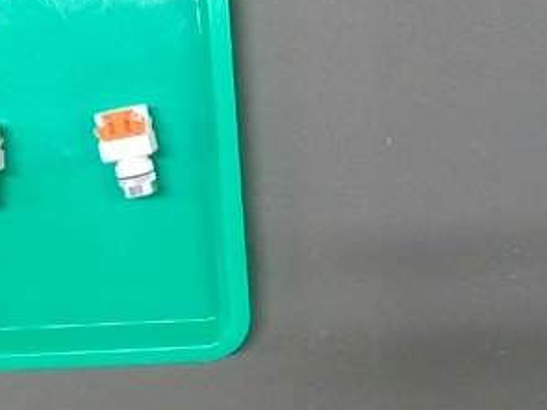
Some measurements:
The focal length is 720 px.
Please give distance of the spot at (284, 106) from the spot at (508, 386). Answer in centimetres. 29.4 cm.
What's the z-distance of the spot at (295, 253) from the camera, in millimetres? 564 mm.
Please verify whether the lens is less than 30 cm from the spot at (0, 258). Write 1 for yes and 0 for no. 0
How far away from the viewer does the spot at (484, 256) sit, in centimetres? 56.1 cm.
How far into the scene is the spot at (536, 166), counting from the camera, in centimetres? 54.7 cm.
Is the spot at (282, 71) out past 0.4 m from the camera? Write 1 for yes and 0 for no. 1
